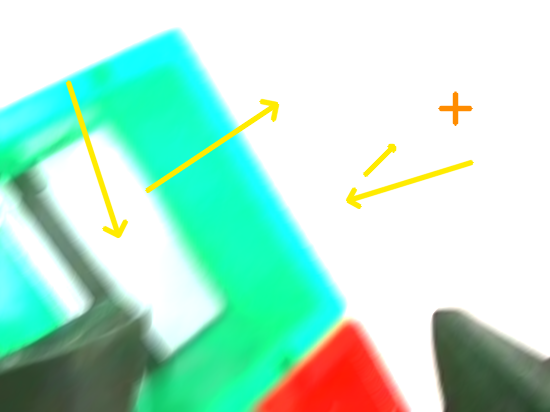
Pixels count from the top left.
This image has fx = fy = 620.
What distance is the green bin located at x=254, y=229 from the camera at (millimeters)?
230mm.
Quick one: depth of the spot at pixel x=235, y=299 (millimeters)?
272mm.
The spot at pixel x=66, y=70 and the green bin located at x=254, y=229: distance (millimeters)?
110mm.
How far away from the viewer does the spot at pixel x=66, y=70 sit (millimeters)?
268mm.
